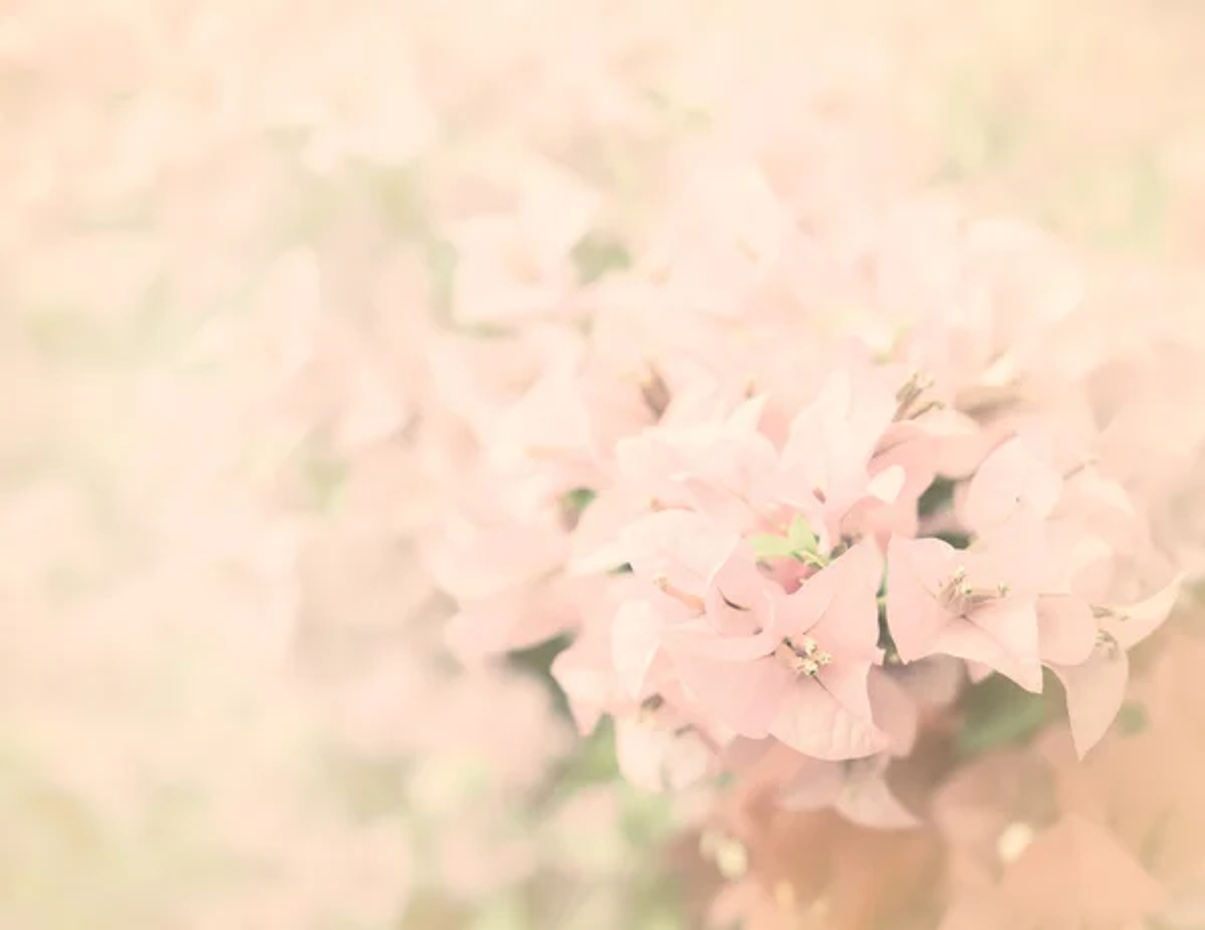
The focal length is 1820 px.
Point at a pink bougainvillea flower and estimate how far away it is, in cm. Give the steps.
Location: (802, 665)
Endpoints: (738, 732), (880, 575)
Span in pixels = √((880 − 738)² + (732 − 575)²) = 212 px
Physical span ≈ 4.7 cm
Distance from the camera = focal length × physical span ÷ span in pixels = 1820 × 4.7 ÷ 212 = 40.3 cm
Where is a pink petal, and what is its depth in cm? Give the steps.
Location: (916, 593)
Endpoints: (908, 661), (920, 539)
Span in pixels = √((920 − 908)² + (661 − 539)²) = 123 px
Physical span ≈ 2.7 cm
Distance from the camera = focal length × physical span ÷ span in pixels = 1820 × 2.7 ÷ 123 = 40.0 cm
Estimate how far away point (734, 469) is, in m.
0.41
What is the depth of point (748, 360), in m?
0.43
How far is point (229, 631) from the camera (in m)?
0.51
